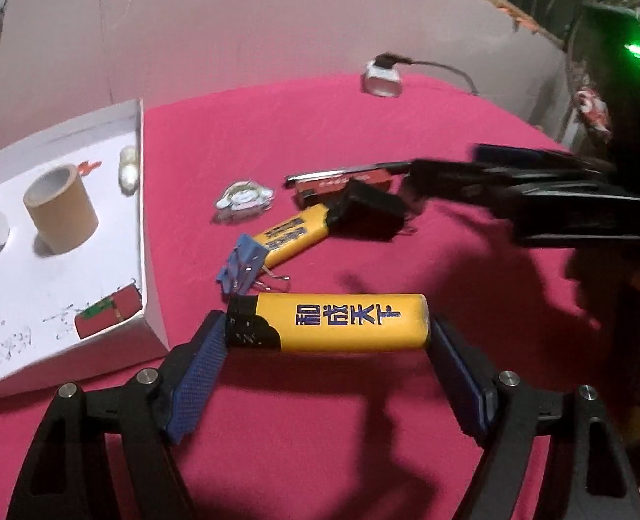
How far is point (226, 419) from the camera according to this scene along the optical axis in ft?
0.404

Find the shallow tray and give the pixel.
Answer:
[143, 195]

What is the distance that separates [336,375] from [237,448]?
0.060 m

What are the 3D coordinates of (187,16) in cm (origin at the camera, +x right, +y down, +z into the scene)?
(-17.8, -31.6, 27.5)

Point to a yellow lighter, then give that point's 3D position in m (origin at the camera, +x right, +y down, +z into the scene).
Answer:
[330,322], at (0.004, 0.022, 0.108)

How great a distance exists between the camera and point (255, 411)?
0.128 metres

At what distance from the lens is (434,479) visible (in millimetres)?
108

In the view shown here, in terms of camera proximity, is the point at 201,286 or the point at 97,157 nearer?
the point at 201,286

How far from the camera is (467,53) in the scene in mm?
591

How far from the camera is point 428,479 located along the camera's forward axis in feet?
0.354

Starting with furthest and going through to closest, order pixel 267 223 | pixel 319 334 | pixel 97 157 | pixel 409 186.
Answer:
1. pixel 97 157
2. pixel 267 223
3. pixel 409 186
4. pixel 319 334

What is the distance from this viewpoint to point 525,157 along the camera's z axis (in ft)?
0.512

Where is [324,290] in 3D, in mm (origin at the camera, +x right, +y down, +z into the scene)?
(3, 18, 176)

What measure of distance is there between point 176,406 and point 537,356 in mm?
195

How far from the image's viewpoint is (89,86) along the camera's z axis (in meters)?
0.261

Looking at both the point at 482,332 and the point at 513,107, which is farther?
the point at 513,107

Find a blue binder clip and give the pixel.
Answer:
[240, 267]

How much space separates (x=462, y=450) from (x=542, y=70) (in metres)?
1.489

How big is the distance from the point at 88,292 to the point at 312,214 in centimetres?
15.9

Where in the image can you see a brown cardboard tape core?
(60, 208)

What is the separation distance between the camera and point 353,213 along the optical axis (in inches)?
7.56
